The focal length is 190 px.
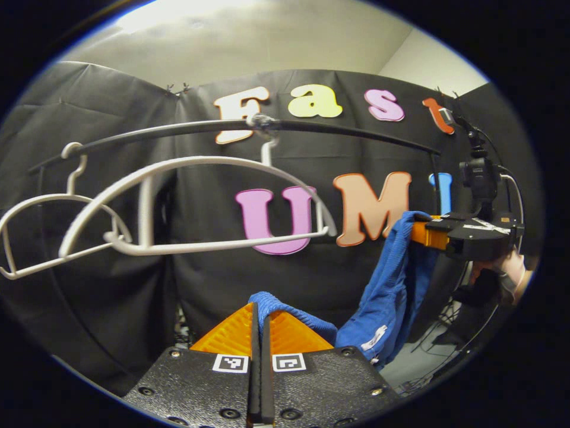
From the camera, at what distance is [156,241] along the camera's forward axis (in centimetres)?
65.5

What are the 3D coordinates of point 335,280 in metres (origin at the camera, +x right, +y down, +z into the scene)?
(0.208, 0.297, 0.695)

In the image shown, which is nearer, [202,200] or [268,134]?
[268,134]

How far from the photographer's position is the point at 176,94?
77.6 centimetres

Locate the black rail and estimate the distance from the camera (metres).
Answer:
(237, 126), 0.200 metres

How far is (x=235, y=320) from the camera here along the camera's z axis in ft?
0.347

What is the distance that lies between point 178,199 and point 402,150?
3.272 ft

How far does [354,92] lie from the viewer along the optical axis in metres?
0.668

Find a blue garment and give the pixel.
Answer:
(385, 297)

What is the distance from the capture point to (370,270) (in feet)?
2.251

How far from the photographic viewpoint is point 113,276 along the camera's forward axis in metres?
0.415

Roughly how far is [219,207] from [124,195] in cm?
39.4

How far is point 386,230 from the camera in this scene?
0.659 m

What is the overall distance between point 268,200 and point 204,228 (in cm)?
30.2

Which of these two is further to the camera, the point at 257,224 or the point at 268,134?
the point at 257,224

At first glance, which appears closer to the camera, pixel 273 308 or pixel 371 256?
pixel 273 308

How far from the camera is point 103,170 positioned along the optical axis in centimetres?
41.0

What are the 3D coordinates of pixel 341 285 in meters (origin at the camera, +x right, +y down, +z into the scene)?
(0.234, 0.320, 0.696)

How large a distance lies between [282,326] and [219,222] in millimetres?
676

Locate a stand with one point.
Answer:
(480, 178)
